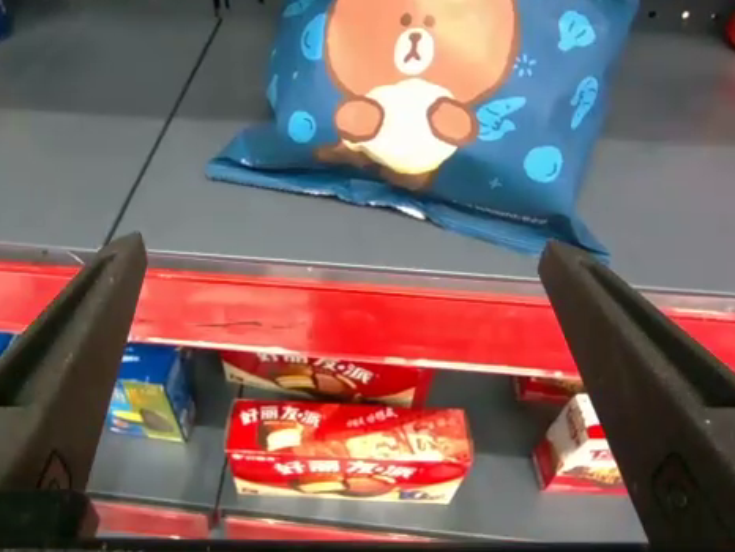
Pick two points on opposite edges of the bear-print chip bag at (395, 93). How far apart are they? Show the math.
Real size ≈ 17.0 cm
Edges: (268, 77), (603, 121)
Size in pixels = sqrt((603 - 268)^2 + (121 - 77)^2) = 338 px
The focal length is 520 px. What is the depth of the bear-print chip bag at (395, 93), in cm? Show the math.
Distance = focal length * real size / size in pixels = 520 * 17.0 / 338 = 26.2 cm
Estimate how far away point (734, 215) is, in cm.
28.8
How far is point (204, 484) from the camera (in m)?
0.584
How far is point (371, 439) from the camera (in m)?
0.516
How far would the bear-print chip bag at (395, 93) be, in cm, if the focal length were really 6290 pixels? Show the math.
Distance = focal length * real size / size in pixels = 6290 * 17.0 / 338 = 316.4 cm
